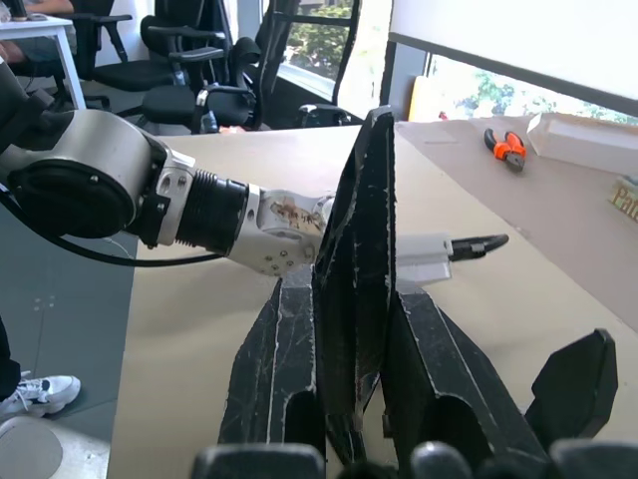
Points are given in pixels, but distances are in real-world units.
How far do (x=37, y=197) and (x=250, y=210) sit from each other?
0.123 metres

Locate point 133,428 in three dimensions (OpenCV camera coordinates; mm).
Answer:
(-111, 112, 228)

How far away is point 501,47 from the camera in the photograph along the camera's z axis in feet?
3.339

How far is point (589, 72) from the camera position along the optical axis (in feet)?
2.768

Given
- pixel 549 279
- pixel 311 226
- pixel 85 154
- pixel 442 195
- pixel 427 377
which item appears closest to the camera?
pixel 427 377

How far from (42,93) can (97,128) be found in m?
0.036

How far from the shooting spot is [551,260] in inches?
15.15

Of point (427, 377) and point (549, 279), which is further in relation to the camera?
point (549, 279)

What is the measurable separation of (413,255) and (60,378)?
43.74 inches

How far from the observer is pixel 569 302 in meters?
0.335

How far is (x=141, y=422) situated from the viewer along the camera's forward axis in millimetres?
231

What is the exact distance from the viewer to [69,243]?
252 mm

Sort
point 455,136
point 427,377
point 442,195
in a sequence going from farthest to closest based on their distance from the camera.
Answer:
point 455,136, point 442,195, point 427,377

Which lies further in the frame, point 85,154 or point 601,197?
point 601,197

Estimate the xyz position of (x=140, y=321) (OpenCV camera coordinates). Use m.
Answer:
(-0.137, 0.063, 0.294)

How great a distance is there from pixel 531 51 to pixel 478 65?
0.159 meters

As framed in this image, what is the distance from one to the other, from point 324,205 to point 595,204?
1.297ft

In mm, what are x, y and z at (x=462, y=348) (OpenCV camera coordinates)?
(24, 19, 66)

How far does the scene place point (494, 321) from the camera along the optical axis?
31.1cm

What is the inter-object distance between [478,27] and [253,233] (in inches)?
43.35

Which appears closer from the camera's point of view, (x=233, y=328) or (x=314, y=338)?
(x=314, y=338)

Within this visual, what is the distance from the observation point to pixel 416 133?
0.669m

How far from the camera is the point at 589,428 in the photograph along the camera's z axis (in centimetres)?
12.4
